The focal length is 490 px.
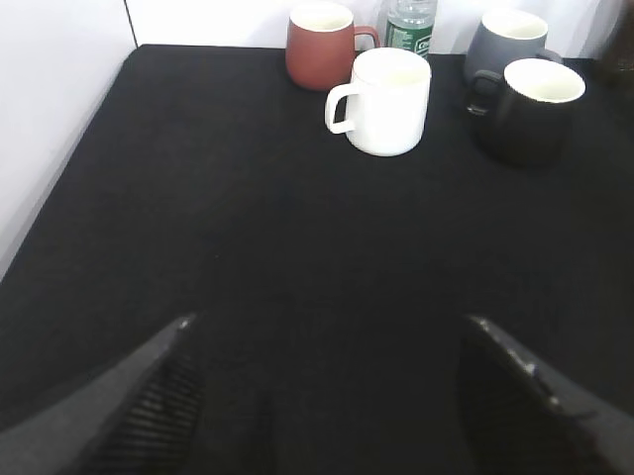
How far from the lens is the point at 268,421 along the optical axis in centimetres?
32.4

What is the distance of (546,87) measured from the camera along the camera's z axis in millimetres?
531

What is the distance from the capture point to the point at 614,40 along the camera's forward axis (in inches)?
24.51

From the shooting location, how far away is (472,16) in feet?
2.18

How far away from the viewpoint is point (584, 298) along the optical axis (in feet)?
1.32

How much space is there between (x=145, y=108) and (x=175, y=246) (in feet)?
0.76

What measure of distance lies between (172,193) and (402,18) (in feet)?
1.13

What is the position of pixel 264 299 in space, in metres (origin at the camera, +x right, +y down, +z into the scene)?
(-0.042, 0.063, 0.393)

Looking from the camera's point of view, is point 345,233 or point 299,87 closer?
point 345,233

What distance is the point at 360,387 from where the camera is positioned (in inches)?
13.47

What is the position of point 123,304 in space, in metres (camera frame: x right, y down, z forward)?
(-0.153, 0.065, 0.386)

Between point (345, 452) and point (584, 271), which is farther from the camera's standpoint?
point (584, 271)

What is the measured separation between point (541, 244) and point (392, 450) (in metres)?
0.24

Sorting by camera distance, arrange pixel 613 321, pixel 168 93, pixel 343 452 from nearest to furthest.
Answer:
pixel 343 452 → pixel 613 321 → pixel 168 93

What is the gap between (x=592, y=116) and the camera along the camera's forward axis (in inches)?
23.52

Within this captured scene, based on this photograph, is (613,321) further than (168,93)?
No

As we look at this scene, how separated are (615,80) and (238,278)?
1.844ft

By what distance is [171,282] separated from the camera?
1.321ft

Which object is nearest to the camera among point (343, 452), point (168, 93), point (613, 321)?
point (343, 452)

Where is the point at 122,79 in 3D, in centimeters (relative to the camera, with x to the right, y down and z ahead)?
(-24.8, -18.0, 62.4)

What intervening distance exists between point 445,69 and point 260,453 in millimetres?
542

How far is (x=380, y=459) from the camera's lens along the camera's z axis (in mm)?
308

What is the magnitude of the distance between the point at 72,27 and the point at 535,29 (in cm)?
56.8
